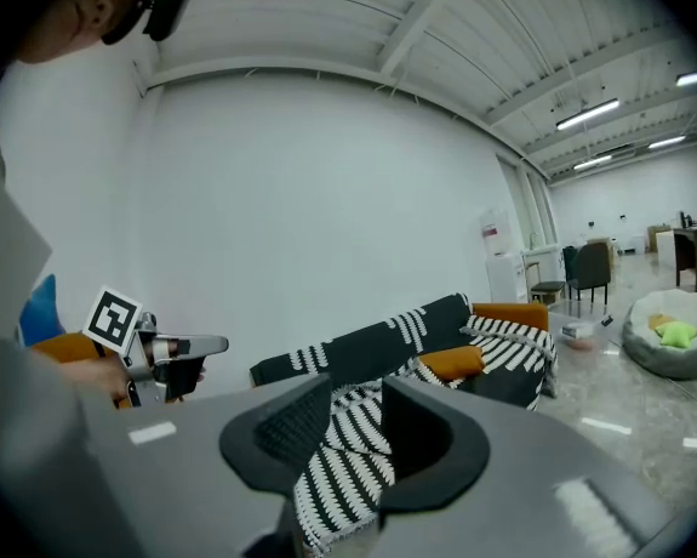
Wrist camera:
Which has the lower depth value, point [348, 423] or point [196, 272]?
point [348, 423]
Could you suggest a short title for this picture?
Gripper's View of a Bright Lounge
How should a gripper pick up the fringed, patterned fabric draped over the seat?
Pinch a loose fold or edge and lift it slowly so the fringe doesn't snag.
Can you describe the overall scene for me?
A gripper's black jaws fill the foreground, looking out over a large white room with a shiny floor and strip lights on the ceiling. A sofa draped in black and white patterned fabric sits against the wall, with chairs and a water dispenser farther back. On the left, someone is holding another gripper with a square black and white marker on it.
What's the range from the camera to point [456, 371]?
around 70.2 cm
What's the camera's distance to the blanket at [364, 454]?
around 45.6 cm
